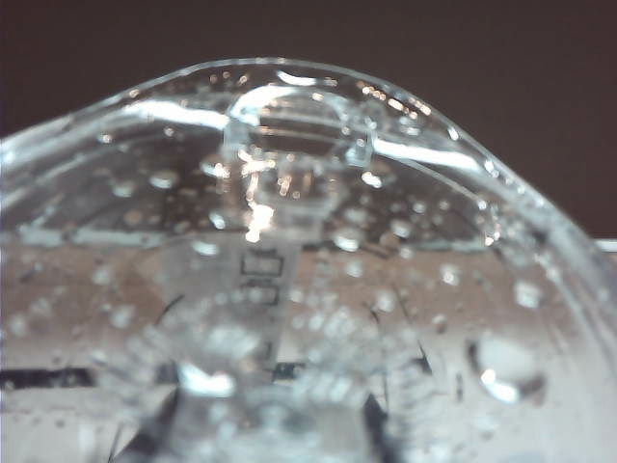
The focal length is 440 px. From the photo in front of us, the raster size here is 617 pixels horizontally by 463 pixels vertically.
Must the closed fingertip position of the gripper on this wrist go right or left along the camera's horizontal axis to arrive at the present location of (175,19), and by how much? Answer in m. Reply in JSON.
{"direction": "left", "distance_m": 0.079}

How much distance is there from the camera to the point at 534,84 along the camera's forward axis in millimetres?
331

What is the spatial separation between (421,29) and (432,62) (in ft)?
0.080

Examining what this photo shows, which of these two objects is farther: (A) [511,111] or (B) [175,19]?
(A) [511,111]

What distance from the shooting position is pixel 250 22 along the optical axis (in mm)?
281

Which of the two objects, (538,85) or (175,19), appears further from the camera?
(538,85)

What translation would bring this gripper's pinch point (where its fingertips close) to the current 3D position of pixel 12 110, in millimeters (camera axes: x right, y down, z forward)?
(-195, -120, 199)

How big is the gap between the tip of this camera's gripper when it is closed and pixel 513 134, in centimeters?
33.1

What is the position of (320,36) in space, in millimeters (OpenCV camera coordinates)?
(3, -130, 291)

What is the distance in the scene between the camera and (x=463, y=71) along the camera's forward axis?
1.044ft

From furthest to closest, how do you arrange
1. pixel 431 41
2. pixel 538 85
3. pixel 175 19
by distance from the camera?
pixel 538 85 → pixel 431 41 → pixel 175 19

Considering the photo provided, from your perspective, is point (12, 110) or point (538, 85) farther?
point (538, 85)

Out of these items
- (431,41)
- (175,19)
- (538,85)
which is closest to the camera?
(175,19)

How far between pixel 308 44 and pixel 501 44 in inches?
5.39

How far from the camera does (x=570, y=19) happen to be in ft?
1.004

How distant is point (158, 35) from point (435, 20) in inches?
7.12

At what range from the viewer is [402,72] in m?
0.313

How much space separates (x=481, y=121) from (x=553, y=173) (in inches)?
3.70

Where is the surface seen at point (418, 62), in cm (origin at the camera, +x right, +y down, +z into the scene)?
(7.2, -12.0, 31.0)

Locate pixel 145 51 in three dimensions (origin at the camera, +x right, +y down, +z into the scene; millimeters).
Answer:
(-111, -117, 284)

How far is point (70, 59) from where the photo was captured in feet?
0.920

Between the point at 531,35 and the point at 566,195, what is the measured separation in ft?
0.518

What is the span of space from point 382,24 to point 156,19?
14.4 cm

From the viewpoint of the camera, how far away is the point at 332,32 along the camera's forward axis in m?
0.291

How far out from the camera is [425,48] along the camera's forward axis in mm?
305

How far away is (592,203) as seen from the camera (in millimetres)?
408
